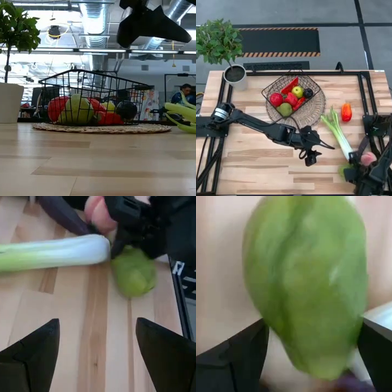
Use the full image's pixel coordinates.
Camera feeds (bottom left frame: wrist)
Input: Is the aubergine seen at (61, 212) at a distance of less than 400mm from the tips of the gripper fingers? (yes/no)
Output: Yes.
